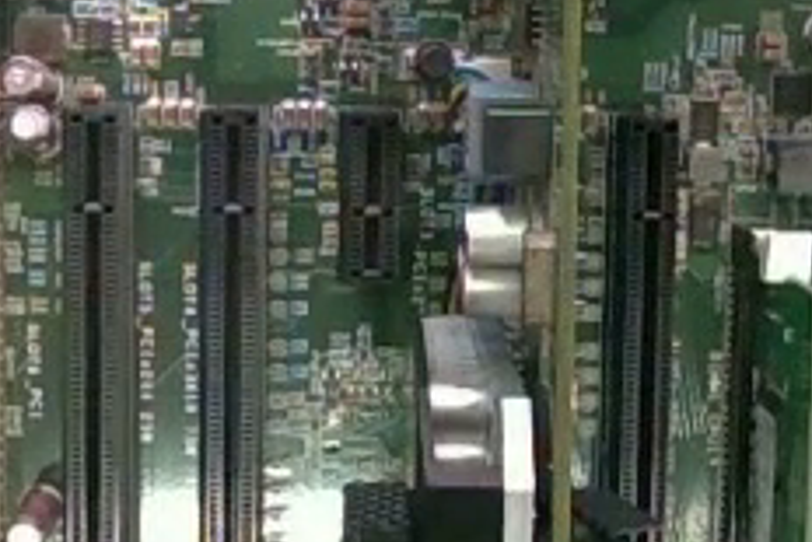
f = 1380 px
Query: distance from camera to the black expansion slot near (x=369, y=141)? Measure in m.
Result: 0.208 metres, roughly.
